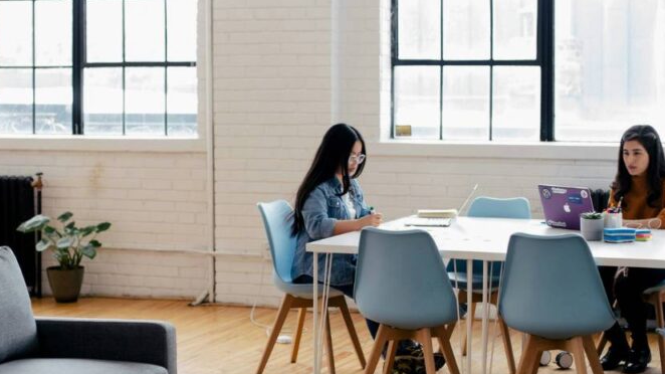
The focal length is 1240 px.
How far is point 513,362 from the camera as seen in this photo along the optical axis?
6.30m

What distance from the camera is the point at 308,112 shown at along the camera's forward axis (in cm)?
804

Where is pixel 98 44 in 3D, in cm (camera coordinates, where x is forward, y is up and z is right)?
(887, 102, -168)

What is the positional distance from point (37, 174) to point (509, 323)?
4633mm

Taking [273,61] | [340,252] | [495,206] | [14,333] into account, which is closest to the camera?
[14,333]

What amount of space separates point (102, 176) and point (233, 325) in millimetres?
1694

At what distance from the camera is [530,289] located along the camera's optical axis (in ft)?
16.4

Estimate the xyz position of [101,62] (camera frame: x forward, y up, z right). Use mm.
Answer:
(8856, 891, -1655)

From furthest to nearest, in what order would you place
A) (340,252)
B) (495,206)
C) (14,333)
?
(495,206) → (340,252) → (14,333)

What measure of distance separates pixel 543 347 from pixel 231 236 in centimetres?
354

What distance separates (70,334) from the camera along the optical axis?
15.0ft

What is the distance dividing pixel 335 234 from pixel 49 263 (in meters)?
3.53

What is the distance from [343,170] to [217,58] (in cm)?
239

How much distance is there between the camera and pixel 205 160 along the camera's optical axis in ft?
27.5

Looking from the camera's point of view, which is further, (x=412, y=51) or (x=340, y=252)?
(x=412, y=51)

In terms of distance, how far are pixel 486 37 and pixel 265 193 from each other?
1756 millimetres

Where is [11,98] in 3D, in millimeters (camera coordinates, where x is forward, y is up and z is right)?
(9131, 661, -2383)

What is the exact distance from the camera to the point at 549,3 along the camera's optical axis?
25.9ft

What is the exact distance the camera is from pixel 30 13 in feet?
29.6

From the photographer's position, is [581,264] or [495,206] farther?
[495,206]

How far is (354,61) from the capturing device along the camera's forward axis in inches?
318

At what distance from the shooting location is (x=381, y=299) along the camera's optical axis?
5242 millimetres

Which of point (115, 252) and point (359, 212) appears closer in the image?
point (359, 212)
